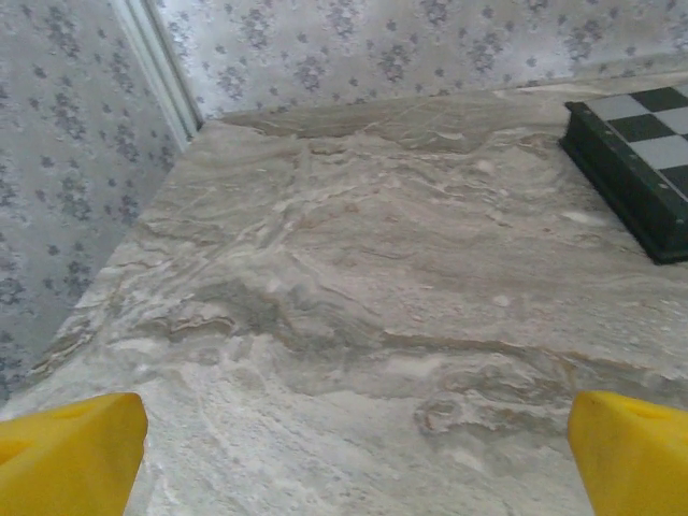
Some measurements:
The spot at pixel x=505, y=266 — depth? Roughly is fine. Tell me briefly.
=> From the lens, the spot at pixel x=505, y=266 is about 13 inches away.
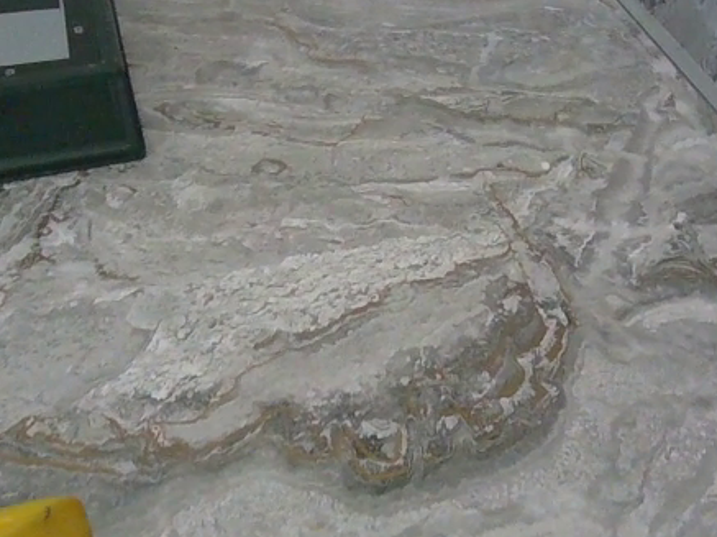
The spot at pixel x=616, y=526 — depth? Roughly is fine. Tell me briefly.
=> From the lens, the spot at pixel x=616, y=526 is about 7 inches away.
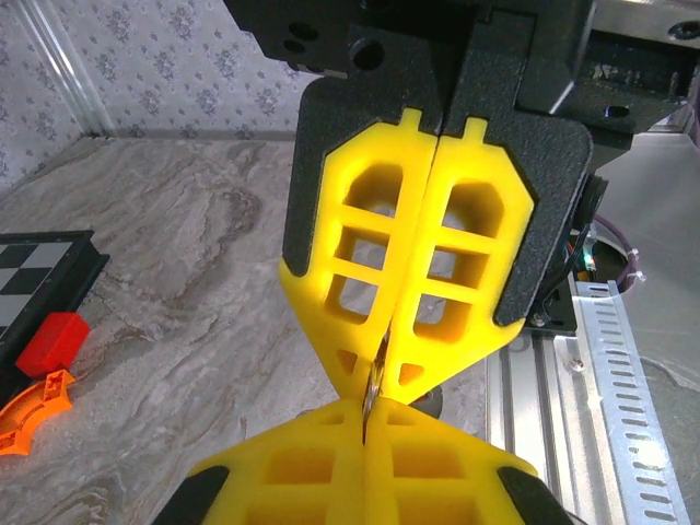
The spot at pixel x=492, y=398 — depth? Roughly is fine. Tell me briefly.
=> From the lens, the spot at pixel x=492, y=398 is about 14 inches away.
